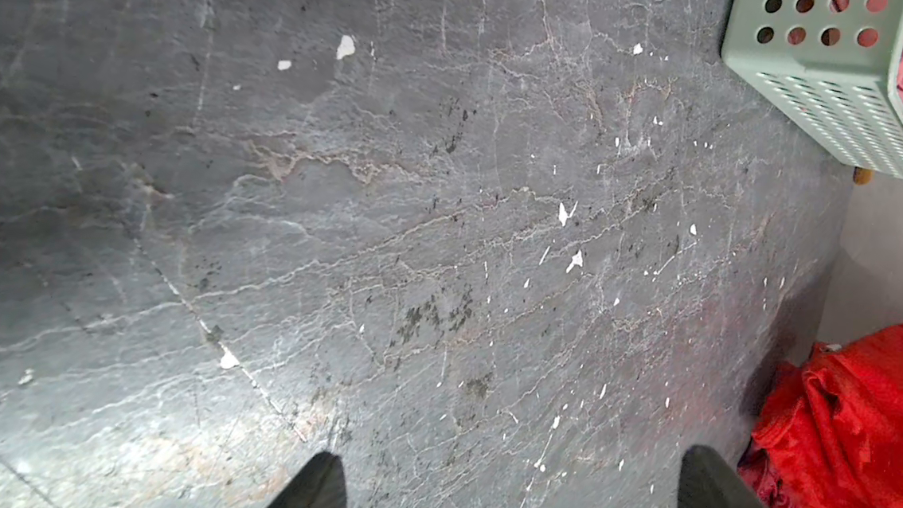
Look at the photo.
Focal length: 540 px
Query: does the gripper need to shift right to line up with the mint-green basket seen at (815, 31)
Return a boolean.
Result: true
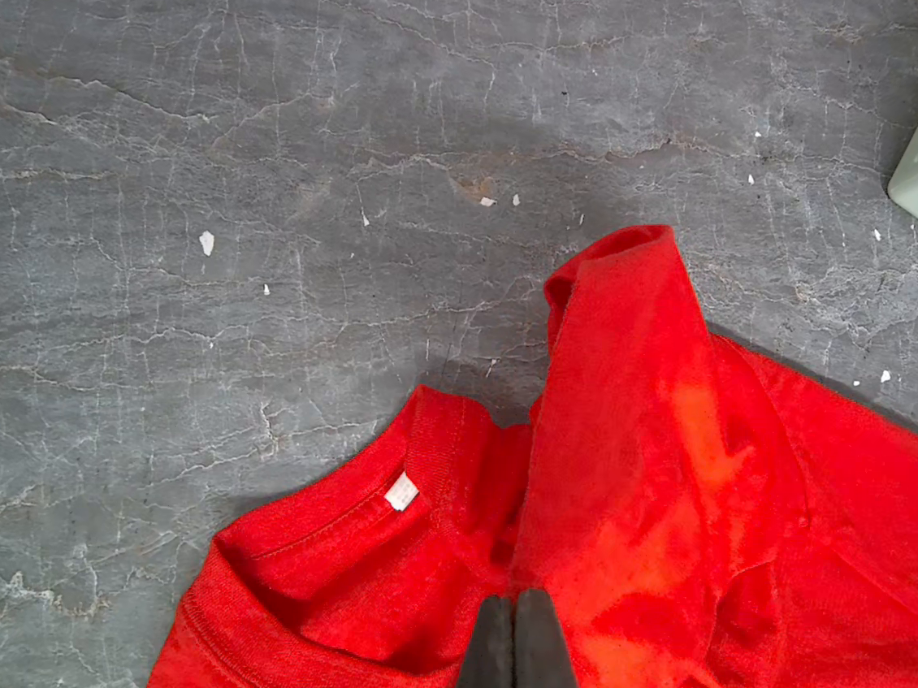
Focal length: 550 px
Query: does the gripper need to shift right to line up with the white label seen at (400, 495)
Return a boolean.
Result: false
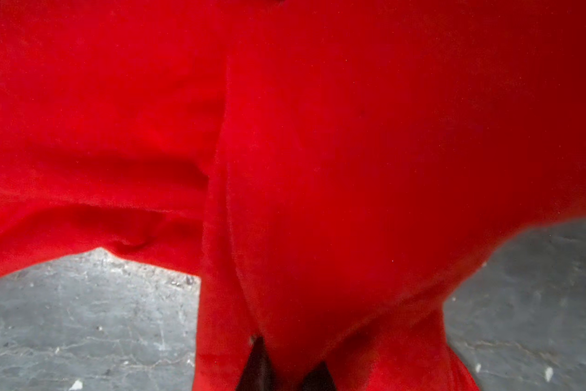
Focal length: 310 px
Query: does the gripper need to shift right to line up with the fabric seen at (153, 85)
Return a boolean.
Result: false
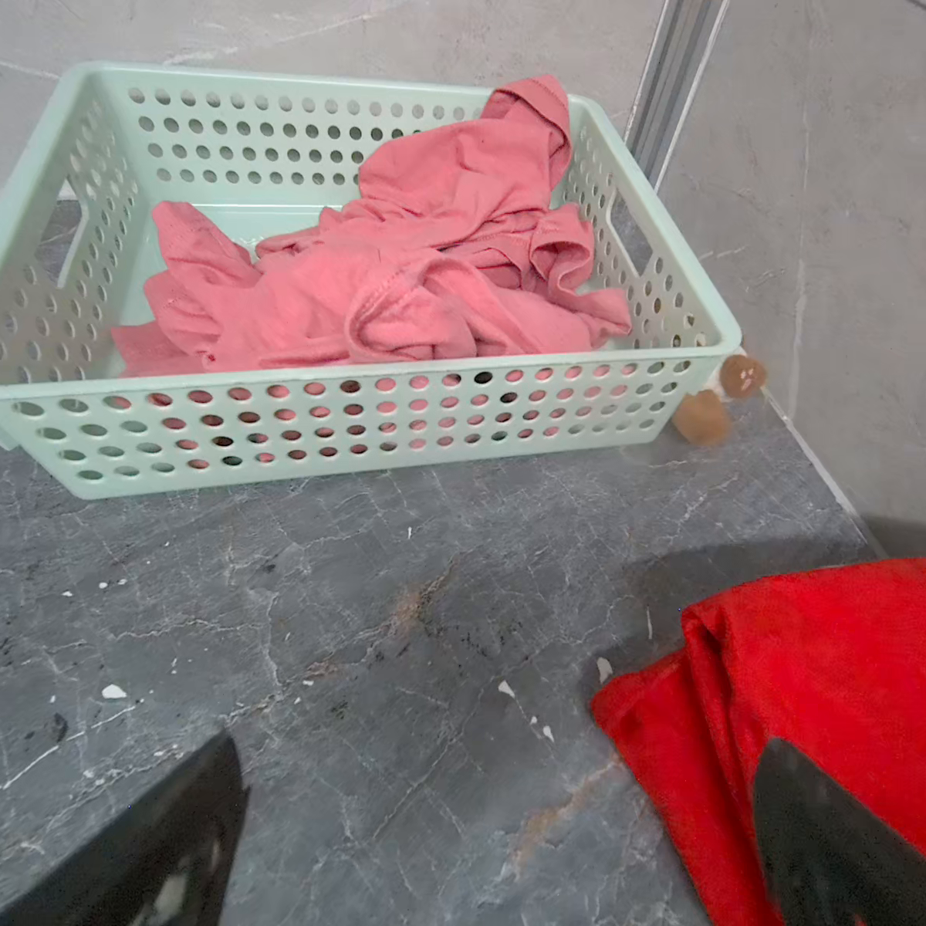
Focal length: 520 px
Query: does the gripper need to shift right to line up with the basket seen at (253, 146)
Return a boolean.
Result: false
